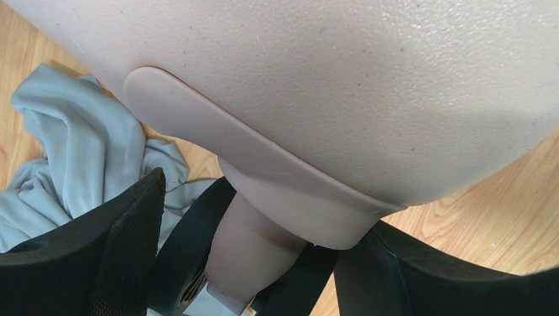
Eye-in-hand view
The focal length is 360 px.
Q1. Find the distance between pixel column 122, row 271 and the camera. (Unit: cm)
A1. 8.4 centimeters.

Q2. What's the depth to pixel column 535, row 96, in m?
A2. 0.075 meters.

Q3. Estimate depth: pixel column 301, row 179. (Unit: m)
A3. 0.088 meters.

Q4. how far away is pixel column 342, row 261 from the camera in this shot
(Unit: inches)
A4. 4.7 inches.

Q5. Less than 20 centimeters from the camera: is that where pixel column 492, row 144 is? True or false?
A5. True.

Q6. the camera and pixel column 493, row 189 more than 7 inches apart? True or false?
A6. True.

